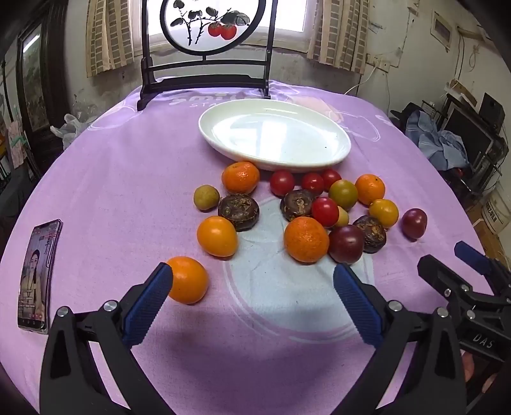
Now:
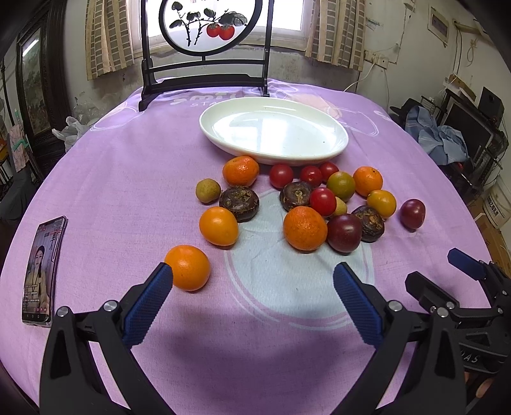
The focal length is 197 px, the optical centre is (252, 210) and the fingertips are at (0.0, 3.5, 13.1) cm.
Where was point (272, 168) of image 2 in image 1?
[273, 175]
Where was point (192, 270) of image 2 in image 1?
[189, 282]
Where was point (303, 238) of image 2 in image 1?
[304, 251]
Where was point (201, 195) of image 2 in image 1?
[199, 202]
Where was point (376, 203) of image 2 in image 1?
[379, 212]
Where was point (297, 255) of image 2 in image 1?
[298, 266]
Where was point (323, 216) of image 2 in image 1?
[325, 226]
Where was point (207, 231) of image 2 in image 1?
[205, 242]
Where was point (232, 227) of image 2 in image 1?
[231, 238]
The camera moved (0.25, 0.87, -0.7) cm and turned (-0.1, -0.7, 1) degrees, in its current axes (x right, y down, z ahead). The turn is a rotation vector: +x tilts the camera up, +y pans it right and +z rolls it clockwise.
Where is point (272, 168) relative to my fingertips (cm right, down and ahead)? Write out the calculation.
Same point in image 1: (273, 175)
Lens distortion: small
Corrected for the turn = (273, 175) rotated by (0.1, 0.7, -1) degrees = (275, 174)
Parallax in y = 174 - 168 = 6 px, too small to triangulate
Estimated depth ≈ 23.4 cm
Right of the camera = (x - centre x) × depth / focal length = (272 - 252) × 23.4 / 197 = 2.4 cm
Down from the camera = (y - centre y) × depth / focal length = (168 - 210) × 23.4 / 197 = -5.0 cm
Offset = (right, down, depth) - fingertips = (2.4, -5.0, 23.4) - (0.0, 3.5, 13.1) = (2.4, -8.5, 10.3) cm
Between the fingers? no
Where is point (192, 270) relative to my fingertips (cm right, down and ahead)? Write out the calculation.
Same point in image 1: (189, 282)
Lens distortion: too large to triangulate
Estimated depth ≈ 13.9 cm
Right of the camera ≈ -4.6 cm
Down from the camera ≈ 4.6 cm
Offset = (right, down, depth) - fingertips = (-4.6, 4.6, 13.9) - (0.0, 3.5, 13.1) = (-4.6, 1.1, 0.8) cm
Between the fingers? maybe
